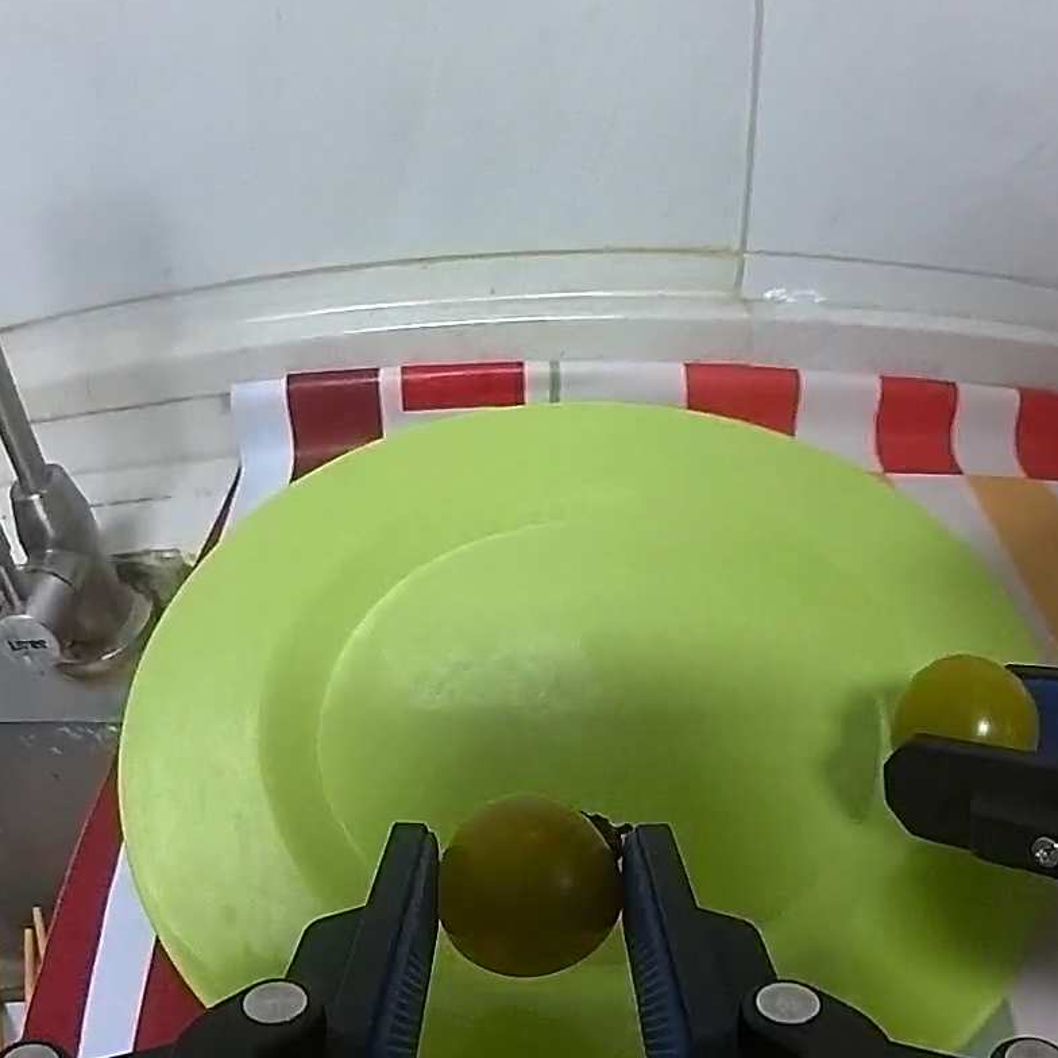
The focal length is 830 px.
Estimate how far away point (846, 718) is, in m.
0.188
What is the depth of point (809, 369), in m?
0.274
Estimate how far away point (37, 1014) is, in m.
0.142
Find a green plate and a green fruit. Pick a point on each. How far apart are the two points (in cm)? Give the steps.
Green plate: at (632, 613), depth ~ 21.6 cm
Green fruit: at (526, 868), depth ~ 11.4 cm
Offset in the image plane ~ 4.8 cm
Depth offset = 21.6 - 11.4 = 10.2 cm
Total distance = sqrt(offset in the image plane**2 + depth offset**2) = sqrt(4.8**2 + 10.2**2) = 11.3 cm
